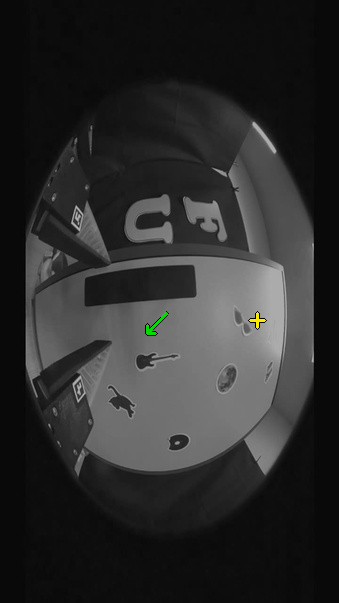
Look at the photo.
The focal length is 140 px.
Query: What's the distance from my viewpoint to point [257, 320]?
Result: 0.166 metres.
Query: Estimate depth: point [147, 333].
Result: 0.164 metres.
